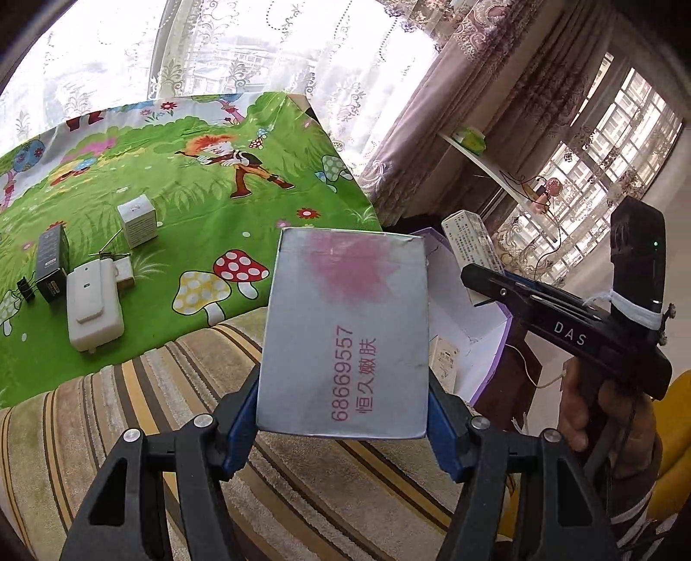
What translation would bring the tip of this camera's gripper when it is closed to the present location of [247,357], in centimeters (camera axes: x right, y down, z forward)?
(-6.3, 0.5, 4.0)

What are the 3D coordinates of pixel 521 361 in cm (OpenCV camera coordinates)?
(110.9, 38.7, 132.6)

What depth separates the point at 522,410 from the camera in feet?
3.586

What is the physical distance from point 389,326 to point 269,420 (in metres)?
0.057

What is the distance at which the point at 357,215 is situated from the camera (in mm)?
435

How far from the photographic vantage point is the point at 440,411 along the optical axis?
0.264ft

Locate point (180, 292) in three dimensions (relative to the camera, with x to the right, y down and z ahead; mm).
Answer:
(-166, -6, 241)

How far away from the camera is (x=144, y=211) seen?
0.749 feet

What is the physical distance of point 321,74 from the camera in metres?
0.635

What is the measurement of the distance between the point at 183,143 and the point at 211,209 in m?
0.250

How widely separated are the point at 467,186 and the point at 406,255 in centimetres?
177.8

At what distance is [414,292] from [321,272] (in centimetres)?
3.7

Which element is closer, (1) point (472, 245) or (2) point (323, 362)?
(2) point (323, 362)

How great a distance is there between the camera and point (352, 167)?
119.8cm

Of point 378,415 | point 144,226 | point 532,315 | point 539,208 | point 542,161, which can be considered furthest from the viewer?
point 542,161

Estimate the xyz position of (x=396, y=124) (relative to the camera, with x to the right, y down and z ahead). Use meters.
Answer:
(0.236, -0.735, 0.937)

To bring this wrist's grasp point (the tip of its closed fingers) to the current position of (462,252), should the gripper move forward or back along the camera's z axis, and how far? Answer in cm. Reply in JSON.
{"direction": "forward", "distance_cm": 6.3}

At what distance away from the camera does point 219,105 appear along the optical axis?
50.5 cm

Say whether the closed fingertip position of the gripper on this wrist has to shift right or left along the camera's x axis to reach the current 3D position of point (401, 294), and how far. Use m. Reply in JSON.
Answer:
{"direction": "right", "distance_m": 0.024}

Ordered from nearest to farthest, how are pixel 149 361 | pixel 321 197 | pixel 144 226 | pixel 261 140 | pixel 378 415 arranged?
pixel 378 415 < pixel 149 361 < pixel 144 226 < pixel 321 197 < pixel 261 140

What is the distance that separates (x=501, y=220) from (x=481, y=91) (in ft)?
2.966

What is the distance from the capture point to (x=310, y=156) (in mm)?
445

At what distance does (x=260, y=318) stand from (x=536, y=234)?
1.863 meters

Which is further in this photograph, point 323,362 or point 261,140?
point 261,140

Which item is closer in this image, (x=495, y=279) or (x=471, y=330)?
(x=495, y=279)

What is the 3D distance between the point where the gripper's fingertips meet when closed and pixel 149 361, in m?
0.144

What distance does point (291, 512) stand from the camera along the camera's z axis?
0.294 ft
